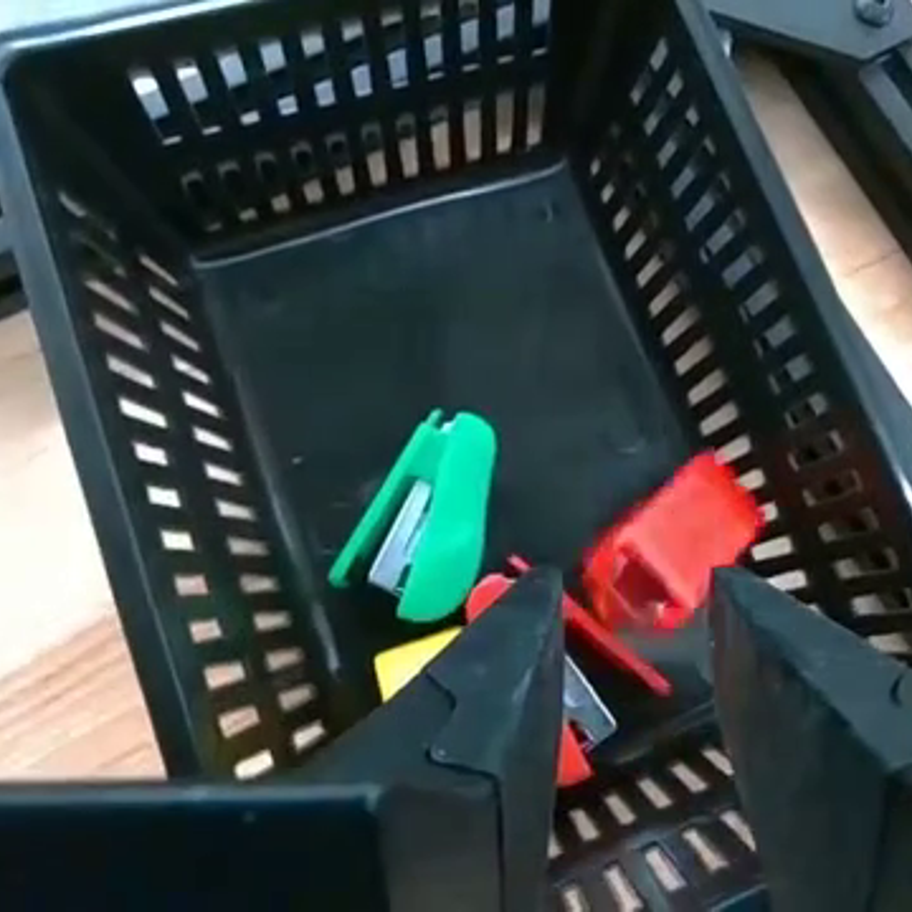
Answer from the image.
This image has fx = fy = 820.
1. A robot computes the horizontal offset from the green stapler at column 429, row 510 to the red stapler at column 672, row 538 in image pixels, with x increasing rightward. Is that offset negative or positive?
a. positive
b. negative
a.
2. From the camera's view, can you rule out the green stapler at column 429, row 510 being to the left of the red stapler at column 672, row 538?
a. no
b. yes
a.
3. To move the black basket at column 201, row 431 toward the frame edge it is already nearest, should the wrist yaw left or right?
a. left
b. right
b.
